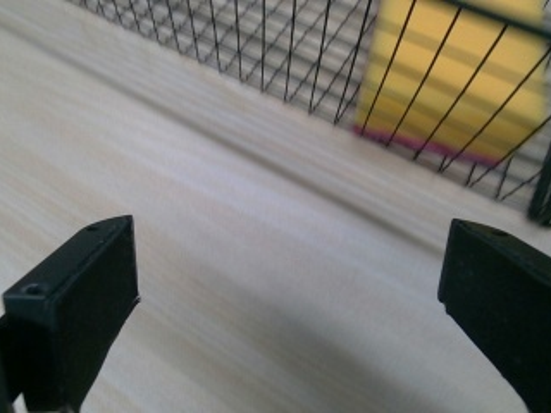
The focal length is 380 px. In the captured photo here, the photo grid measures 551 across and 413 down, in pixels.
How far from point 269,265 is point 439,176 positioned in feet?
0.286

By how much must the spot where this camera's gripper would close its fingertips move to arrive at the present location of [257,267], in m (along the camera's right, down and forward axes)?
(-0.009, 0.018, 0.040)

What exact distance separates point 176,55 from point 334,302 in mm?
151

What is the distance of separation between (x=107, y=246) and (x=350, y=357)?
0.101 metres

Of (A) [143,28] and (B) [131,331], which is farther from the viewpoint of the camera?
(A) [143,28]

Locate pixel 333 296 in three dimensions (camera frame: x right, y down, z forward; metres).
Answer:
(0.022, 0.036, 0.149)

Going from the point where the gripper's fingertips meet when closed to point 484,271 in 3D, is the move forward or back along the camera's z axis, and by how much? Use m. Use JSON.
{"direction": "back", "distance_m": 0.031}

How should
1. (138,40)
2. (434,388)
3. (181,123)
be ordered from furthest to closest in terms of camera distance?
(138,40) > (181,123) > (434,388)

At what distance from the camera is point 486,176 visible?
17.3 cm

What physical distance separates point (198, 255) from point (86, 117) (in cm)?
9.4

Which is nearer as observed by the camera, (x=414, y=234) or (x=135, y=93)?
(x=414, y=234)

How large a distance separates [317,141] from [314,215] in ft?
0.125

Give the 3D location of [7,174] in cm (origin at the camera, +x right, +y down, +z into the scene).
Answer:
(-12.6, -1.5, 16.7)

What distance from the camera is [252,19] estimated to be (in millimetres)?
211

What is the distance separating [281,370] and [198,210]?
7.3cm

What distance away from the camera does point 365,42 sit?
20.4 cm

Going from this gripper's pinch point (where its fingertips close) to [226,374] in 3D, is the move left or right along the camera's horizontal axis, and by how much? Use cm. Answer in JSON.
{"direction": "left", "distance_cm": 1.9}

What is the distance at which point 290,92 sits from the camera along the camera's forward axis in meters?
0.190

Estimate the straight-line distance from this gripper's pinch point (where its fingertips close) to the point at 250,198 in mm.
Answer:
55

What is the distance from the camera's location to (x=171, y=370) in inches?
5.34

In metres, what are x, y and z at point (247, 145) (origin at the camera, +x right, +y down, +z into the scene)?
(-0.014, -0.029, 0.177)

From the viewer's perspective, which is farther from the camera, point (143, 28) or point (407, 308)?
point (143, 28)

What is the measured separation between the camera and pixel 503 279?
0.252 feet

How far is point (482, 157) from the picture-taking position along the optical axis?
16.9cm

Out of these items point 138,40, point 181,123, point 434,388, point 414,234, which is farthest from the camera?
point 138,40

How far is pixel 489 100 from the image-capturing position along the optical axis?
14.7 cm

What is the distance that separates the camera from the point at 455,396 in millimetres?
136
